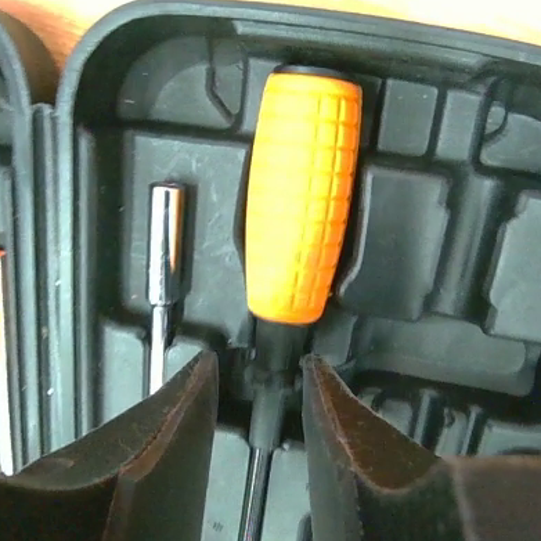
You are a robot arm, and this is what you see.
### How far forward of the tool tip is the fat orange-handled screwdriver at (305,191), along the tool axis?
around 0.023 metres

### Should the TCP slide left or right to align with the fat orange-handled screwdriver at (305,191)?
right

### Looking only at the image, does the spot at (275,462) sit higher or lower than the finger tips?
lower

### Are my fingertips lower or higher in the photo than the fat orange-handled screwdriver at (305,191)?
lower

